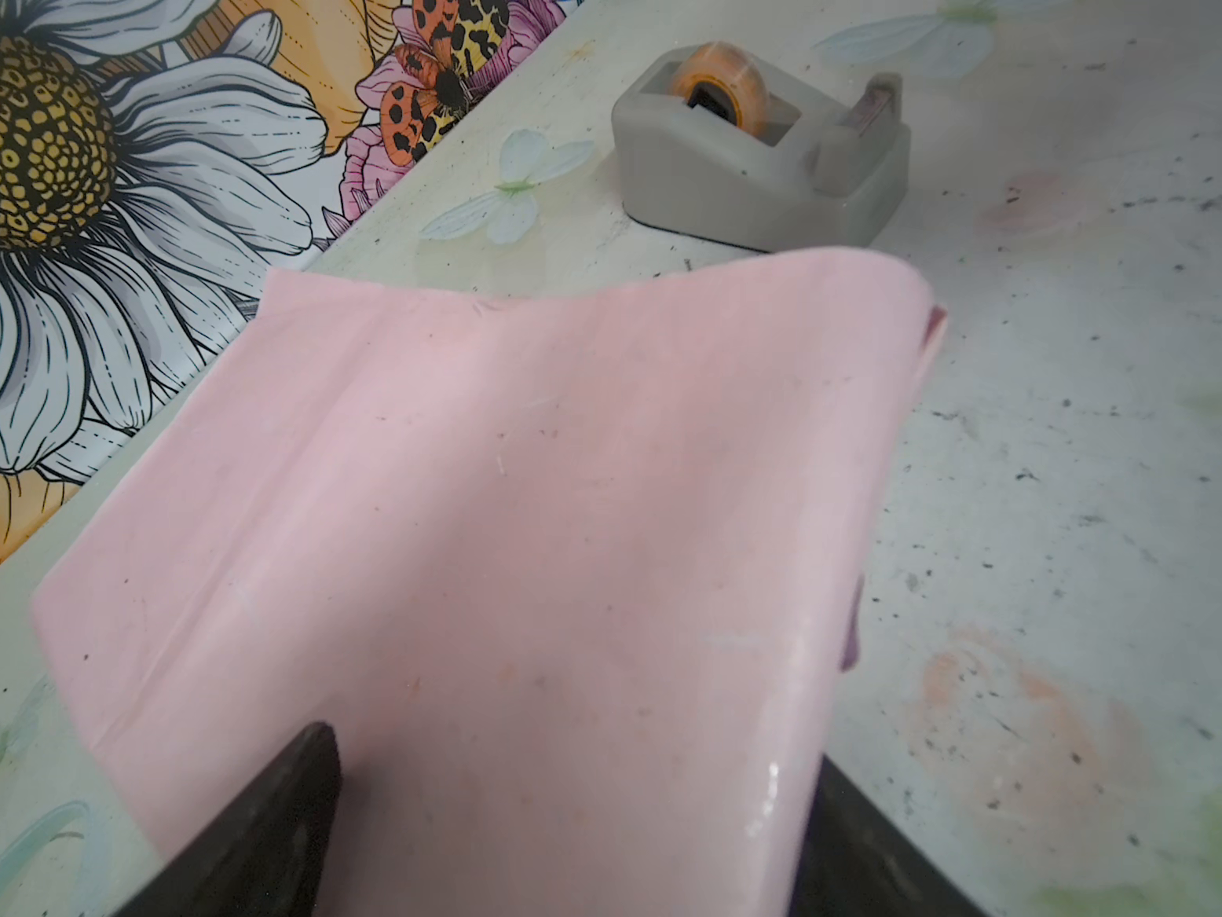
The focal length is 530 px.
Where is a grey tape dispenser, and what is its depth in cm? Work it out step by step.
Pixel: (764, 163)
Endpoints: (611, 122), (907, 177)
Apparent span = sqrt((907 - 611)**2 + (177 - 122)**2) = 301 px
Actual span ~ 12.2 cm
Depth = focal length * actual span / apparent span = 530 * 12.2 / 301 = 21.5 cm
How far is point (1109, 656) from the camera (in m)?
0.12
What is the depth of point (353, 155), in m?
0.41
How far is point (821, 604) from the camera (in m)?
0.07
